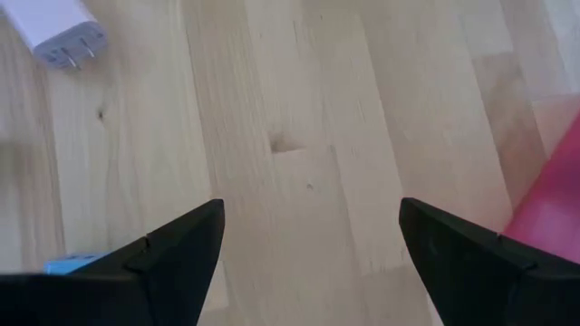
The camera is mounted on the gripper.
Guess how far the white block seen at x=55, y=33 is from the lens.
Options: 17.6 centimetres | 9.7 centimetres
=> 17.6 centimetres
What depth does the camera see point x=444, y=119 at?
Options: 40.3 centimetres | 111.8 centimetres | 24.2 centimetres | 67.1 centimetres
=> 24.2 centimetres
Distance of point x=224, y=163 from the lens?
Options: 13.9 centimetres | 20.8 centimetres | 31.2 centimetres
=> 20.8 centimetres
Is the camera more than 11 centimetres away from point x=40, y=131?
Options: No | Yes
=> Yes
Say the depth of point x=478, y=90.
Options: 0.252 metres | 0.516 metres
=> 0.252 metres
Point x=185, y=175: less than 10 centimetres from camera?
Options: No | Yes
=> No
